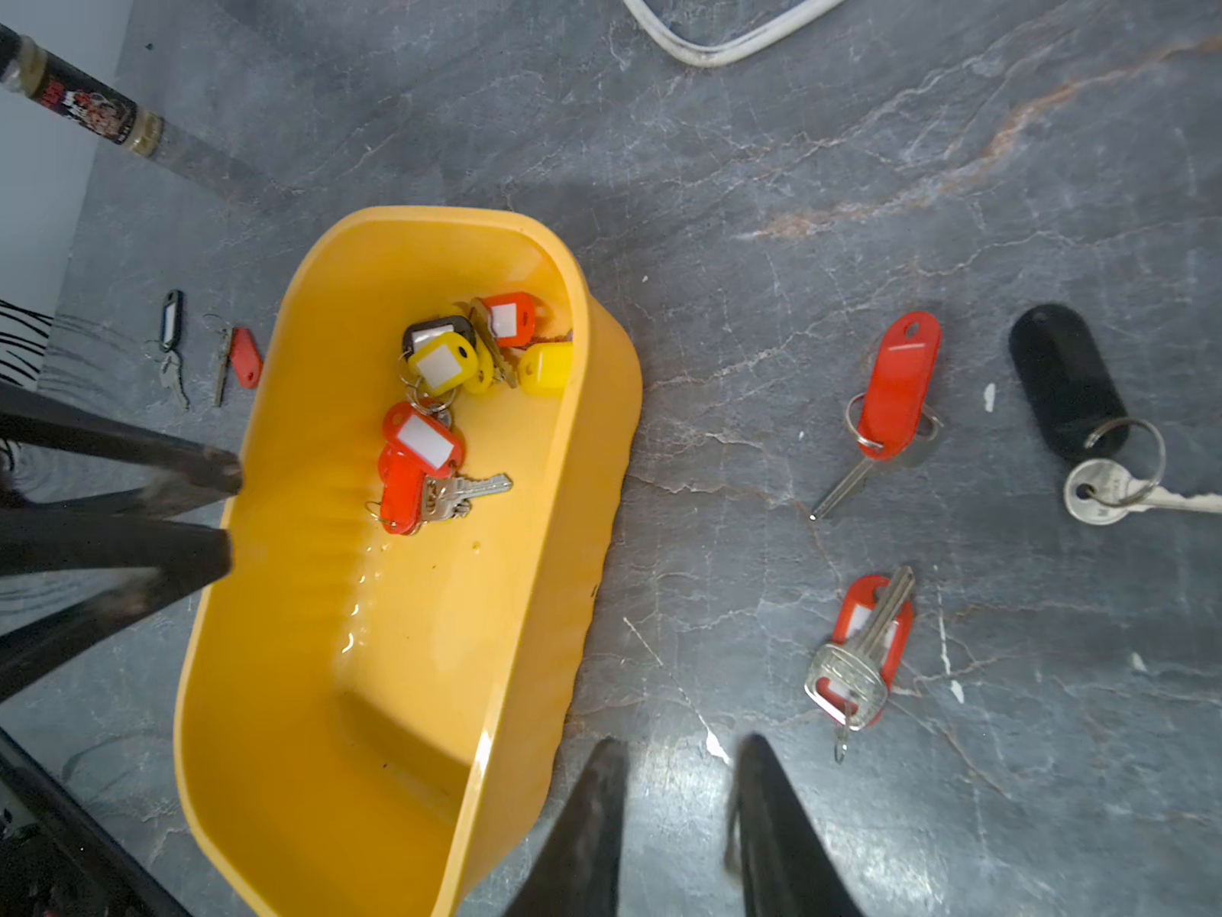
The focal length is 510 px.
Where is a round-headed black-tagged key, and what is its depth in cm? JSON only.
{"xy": [1070, 390], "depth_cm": 15.8}
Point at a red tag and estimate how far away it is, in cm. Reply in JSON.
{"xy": [897, 393], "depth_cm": 17.0}
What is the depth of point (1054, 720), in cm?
15.3
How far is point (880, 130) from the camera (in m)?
0.197
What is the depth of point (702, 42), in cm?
23.4
